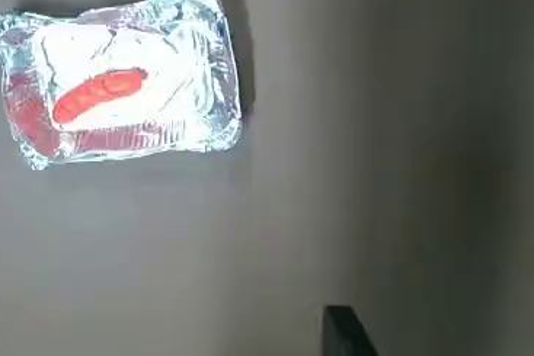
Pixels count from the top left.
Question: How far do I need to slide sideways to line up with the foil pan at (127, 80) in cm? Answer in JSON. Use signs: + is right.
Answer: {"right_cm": -6.1}

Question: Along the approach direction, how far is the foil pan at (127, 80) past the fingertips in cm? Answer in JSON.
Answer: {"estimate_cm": 41.4}

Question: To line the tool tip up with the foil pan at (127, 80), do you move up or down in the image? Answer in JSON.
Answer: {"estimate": "up"}

